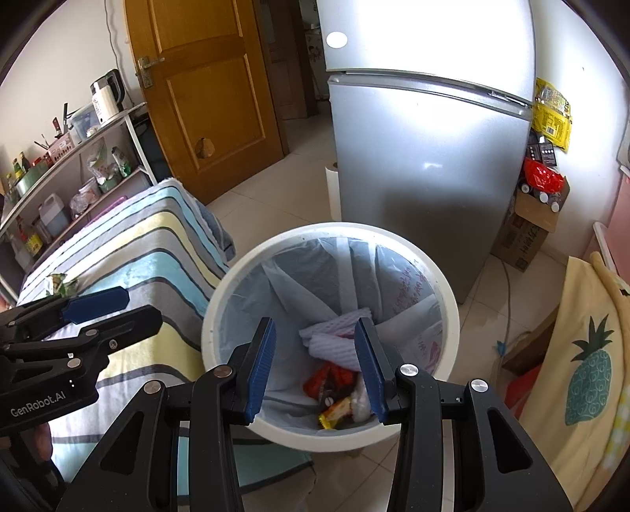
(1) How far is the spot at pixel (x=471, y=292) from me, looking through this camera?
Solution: 695 mm
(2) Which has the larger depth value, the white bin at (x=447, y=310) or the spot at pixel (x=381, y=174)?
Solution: the spot at pixel (x=381, y=174)
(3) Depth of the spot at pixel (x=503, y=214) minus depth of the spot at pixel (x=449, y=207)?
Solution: -92 mm
